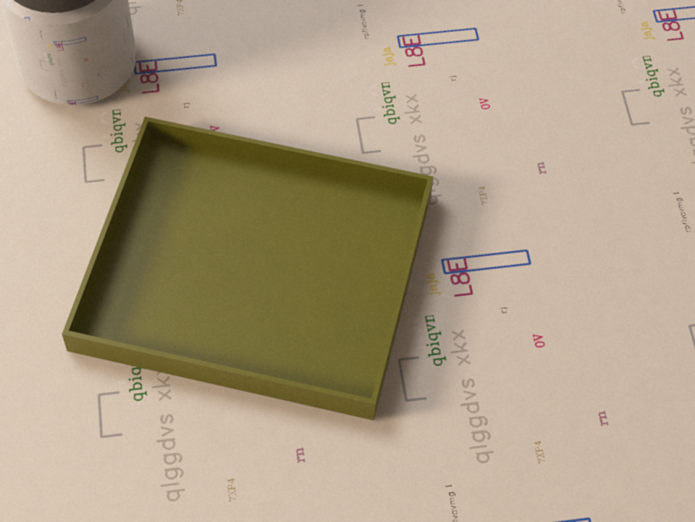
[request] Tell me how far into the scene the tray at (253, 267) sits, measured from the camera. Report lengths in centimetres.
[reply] 89.6 centimetres
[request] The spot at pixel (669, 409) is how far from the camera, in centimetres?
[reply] 85.7 centimetres
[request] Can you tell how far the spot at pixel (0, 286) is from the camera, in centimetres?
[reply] 89.0 centimetres
